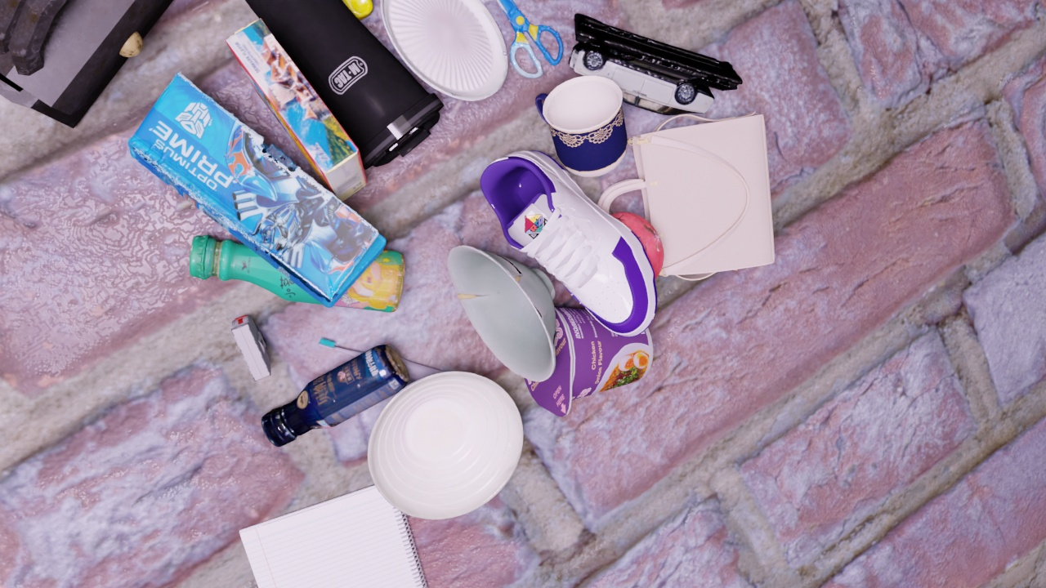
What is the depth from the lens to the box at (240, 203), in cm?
71.5
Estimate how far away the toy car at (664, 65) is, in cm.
84.7
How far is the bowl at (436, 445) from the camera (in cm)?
85.1
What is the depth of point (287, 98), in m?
0.693
